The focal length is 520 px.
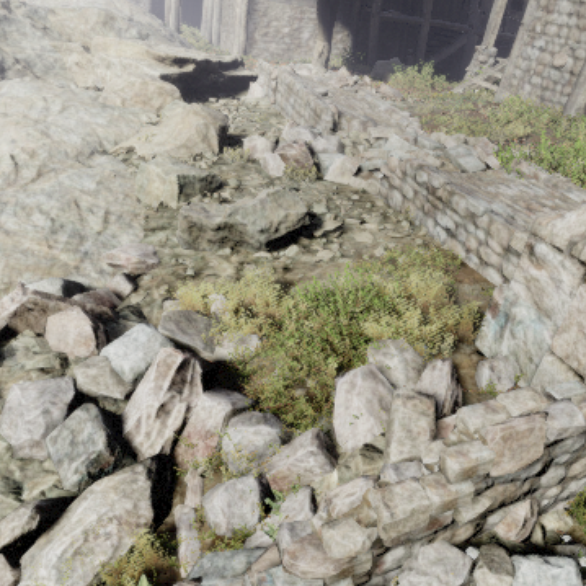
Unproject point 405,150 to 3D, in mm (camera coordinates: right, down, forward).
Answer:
(1621, -1987, 7355)

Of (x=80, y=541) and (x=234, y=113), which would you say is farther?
(x=234, y=113)

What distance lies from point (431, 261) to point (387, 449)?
8.72ft

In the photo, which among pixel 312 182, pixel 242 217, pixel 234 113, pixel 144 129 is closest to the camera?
pixel 242 217

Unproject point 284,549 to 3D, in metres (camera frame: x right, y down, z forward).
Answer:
(-0.03, 1.02, 2.02)

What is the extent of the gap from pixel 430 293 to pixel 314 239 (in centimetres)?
168

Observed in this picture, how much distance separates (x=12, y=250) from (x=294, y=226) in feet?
8.54

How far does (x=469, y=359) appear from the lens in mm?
3725

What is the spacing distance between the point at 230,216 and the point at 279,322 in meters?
1.28

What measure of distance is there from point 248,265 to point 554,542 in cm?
356

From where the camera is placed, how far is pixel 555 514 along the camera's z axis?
8.24 feet

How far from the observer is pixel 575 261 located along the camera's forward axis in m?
3.05

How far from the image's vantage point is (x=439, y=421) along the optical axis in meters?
2.93

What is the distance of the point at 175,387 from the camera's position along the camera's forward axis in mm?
3271

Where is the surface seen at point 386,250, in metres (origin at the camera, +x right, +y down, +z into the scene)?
(0.96, -0.42, 5.24)

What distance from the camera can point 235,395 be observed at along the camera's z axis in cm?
348

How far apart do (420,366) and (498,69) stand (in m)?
14.6

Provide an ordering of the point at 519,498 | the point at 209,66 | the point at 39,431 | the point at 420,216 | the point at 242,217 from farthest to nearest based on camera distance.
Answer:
1. the point at 209,66
2. the point at 420,216
3. the point at 242,217
4. the point at 39,431
5. the point at 519,498

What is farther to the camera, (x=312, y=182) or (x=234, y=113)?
(x=234, y=113)

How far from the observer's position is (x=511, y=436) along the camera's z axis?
2.04 meters

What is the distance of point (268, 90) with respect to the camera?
41.7 feet

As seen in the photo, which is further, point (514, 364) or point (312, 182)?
point (312, 182)

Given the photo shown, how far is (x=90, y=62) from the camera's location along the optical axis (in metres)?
12.8
